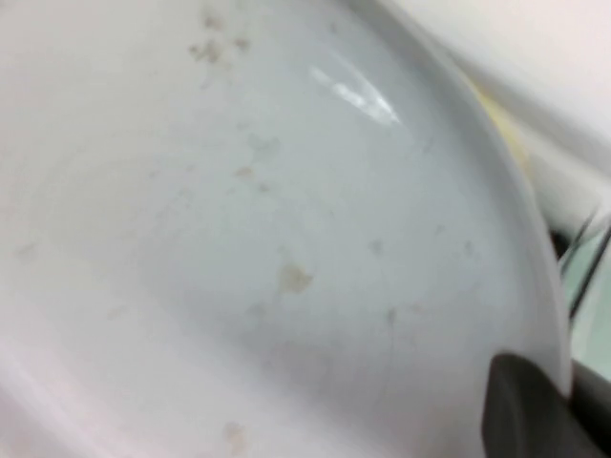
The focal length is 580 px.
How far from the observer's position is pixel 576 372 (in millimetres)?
102

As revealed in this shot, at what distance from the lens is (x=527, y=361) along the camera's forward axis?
4.18 inches

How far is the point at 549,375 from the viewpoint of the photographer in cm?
10.2

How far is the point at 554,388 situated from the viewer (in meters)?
0.097

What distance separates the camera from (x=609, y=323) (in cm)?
52.1

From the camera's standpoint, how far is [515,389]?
9.7 cm

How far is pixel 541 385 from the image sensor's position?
0.319 feet

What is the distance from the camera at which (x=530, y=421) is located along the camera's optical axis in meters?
0.087

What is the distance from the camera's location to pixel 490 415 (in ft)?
0.365

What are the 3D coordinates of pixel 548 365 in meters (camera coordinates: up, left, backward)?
(-0.024, -0.045, -0.105)
